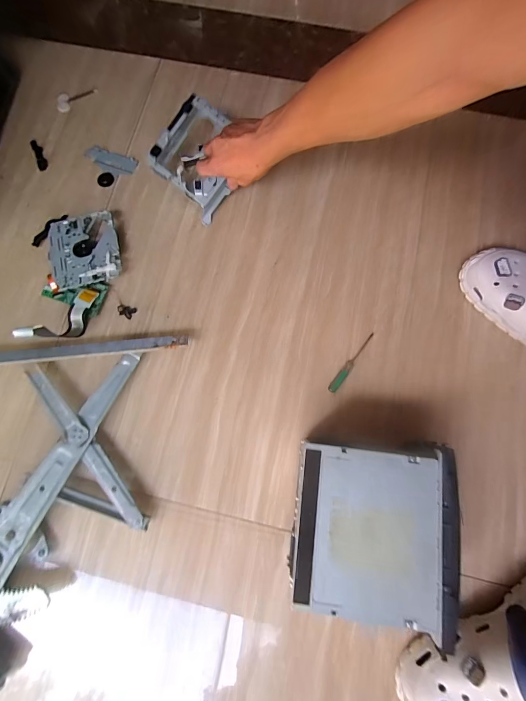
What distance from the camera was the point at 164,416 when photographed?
487 millimetres

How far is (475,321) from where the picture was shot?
1.701 ft

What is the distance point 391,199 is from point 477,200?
160mm

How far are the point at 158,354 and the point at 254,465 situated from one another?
234 millimetres

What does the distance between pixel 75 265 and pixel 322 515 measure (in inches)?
21.20

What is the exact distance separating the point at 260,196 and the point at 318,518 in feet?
1.714

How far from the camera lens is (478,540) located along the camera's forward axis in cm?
46.5

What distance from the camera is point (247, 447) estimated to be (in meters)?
0.487

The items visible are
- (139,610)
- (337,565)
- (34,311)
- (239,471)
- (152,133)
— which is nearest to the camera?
(337,565)

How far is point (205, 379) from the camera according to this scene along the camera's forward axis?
50.3 cm

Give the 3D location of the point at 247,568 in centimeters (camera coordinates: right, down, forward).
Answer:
(-2.3, 32.5, 46.2)

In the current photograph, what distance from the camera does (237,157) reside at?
44.2 centimetres

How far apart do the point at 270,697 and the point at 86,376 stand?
1.794 ft

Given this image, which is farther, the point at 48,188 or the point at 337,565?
the point at 48,188

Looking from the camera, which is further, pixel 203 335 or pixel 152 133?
pixel 152 133

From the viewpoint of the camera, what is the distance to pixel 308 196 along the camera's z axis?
570 millimetres

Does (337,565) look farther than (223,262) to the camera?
No

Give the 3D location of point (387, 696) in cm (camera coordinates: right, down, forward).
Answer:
(17.2, 48.1, 43.1)

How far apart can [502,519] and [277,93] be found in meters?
0.861

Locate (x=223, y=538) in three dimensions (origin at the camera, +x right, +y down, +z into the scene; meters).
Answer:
(-0.060, 0.282, 0.466)

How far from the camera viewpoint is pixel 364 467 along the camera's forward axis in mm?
375

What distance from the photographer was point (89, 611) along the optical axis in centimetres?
61.5

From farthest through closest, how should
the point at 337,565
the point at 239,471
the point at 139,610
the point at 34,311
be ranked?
the point at 139,610 → the point at 34,311 → the point at 239,471 → the point at 337,565
